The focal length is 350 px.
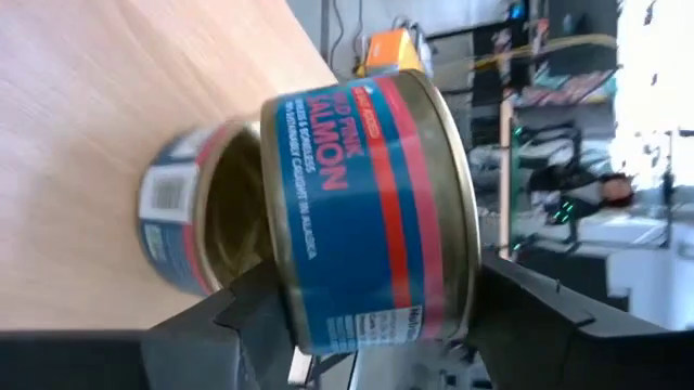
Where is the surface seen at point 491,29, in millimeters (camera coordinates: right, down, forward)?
(1167, -1391, 2906)

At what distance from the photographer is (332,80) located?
266mm

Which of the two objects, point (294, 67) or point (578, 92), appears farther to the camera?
point (578, 92)

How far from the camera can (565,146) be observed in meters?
3.12

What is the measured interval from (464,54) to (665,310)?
112.27 inches

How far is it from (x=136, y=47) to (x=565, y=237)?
3.69 metres

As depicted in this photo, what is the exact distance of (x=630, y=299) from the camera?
3.16 m

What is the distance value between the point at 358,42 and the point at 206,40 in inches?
91.11

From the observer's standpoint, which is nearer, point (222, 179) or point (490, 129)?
point (222, 179)

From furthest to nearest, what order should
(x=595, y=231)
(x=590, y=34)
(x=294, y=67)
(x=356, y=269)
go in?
(x=595, y=231) > (x=590, y=34) > (x=294, y=67) > (x=356, y=269)

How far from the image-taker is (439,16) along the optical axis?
141.81 inches

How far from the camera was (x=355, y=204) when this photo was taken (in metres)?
0.08

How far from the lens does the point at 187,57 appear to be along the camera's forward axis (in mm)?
157

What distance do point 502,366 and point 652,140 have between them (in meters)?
4.07

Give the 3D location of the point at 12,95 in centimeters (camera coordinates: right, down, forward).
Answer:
(-10.3, -3.0, 10.5)

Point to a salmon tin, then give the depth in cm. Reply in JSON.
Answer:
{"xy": [369, 206], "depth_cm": 7.8}

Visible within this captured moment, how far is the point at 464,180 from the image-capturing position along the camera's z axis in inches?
3.16

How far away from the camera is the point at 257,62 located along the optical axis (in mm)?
196
